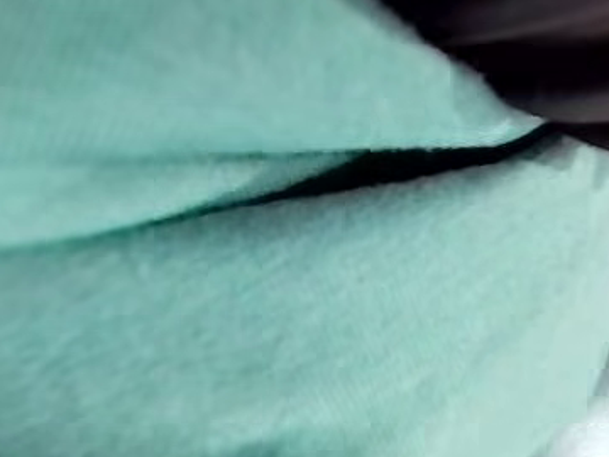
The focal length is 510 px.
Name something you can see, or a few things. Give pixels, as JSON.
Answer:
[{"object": "teal cloth", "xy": [170, 283]}]

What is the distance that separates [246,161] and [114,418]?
0.03 m

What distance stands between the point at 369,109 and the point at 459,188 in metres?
0.02

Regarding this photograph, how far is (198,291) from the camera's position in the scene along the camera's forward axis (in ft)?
0.21

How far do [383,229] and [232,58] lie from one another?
1.02 inches

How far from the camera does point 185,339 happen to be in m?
0.06

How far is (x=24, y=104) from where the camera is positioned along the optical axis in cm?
5.4

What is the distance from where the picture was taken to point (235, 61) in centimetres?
5.7

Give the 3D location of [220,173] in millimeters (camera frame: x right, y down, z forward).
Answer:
(-10, -7, 64)

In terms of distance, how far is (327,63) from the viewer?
59 mm

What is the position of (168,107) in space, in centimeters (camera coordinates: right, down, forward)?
(-1.5, -1.3, 5.8)

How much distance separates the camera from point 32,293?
0.202ft

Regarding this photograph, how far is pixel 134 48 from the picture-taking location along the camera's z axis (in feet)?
0.18

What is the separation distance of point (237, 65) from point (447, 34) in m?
0.03

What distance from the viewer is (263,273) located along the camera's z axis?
0.205ft
